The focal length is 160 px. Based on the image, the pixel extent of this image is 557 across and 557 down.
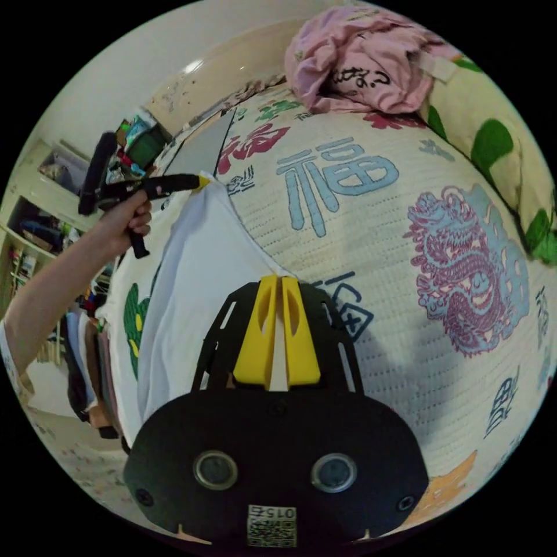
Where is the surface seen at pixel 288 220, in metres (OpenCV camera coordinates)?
(0.018, -0.118, 0.285)

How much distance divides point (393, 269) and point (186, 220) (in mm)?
544

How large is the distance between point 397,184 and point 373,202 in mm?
69

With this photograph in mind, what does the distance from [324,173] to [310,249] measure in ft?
0.580

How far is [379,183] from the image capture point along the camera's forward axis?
225mm

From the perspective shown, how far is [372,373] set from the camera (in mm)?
171

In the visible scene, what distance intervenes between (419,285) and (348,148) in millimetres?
326

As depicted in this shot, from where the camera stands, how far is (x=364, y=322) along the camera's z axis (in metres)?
0.193

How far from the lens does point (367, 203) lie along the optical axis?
0.749ft

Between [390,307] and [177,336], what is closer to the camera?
[390,307]

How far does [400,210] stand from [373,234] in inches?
2.66

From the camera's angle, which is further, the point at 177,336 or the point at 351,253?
the point at 177,336

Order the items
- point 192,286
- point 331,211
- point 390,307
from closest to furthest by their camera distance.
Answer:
point 390,307, point 331,211, point 192,286

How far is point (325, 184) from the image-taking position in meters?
0.272

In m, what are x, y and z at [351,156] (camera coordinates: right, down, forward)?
(0.154, -0.269, 0.263)

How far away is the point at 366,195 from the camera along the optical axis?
232 mm

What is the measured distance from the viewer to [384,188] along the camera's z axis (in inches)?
8.67

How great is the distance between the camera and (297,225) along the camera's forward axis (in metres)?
0.274

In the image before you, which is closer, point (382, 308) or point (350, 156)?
point (382, 308)

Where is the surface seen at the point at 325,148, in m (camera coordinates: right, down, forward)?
(0.111, -0.320, 0.298)

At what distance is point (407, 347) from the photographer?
0.526ft

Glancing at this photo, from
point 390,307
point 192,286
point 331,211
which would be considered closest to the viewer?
point 390,307

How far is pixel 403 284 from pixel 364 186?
0.600 feet
